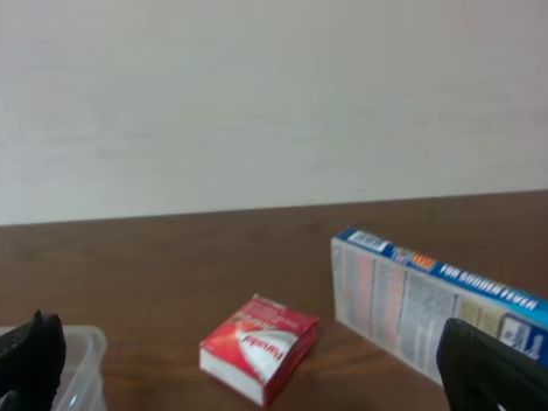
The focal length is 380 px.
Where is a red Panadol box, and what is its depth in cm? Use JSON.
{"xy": [255, 348], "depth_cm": 30.7}
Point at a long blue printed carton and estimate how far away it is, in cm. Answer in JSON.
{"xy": [402, 291], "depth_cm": 29.7}
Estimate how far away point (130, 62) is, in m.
0.543
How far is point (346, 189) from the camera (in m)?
0.631
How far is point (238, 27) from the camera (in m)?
0.528
